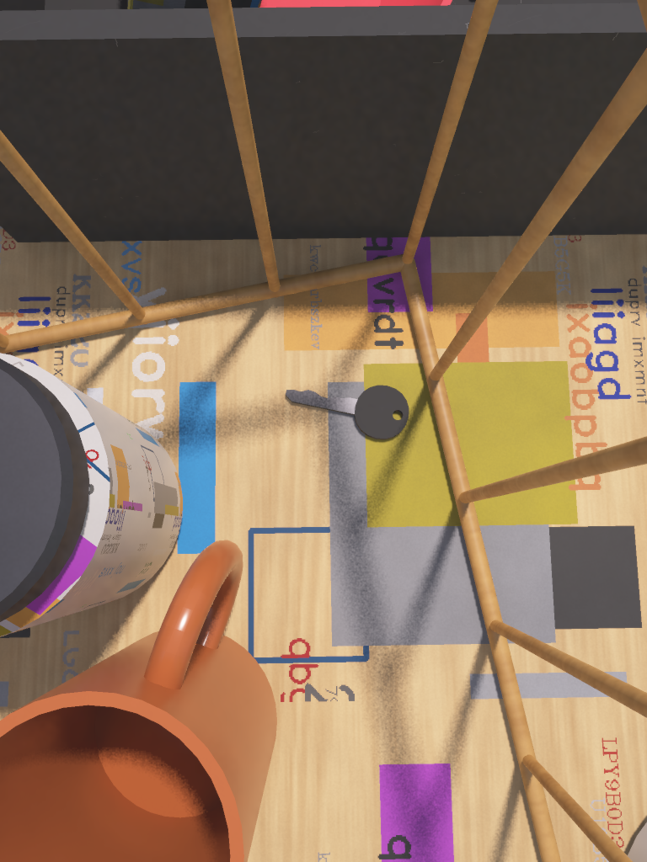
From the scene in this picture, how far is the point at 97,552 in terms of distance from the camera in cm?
17.9

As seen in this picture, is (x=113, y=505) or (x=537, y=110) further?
(x=537, y=110)

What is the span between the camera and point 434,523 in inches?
10.92

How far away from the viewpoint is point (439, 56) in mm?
182

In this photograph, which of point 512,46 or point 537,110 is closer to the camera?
point 512,46

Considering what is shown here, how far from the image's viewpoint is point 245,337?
0.944 ft

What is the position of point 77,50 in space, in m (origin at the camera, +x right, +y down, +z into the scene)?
(-0.061, -0.095, 0.178)

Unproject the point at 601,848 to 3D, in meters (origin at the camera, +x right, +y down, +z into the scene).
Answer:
(0.072, 0.108, 0.185)

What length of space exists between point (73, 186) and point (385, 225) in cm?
11.6

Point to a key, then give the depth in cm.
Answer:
[364, 409], 28.0 cm

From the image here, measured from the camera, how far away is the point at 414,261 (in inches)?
11.27

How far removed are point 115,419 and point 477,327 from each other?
110 millimetres

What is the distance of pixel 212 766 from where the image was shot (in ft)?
0.516

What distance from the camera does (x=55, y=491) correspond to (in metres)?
0.159

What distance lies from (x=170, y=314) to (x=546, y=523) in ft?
0.551

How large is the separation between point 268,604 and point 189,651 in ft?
0.318

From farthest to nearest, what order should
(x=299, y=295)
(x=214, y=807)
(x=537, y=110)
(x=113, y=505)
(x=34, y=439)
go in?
(x=299, y=295)
(x=214, y=807)
(x=537, y=110)
(x=113, y=505)
(x=34, y=439)

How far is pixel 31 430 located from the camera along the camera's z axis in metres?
0.161
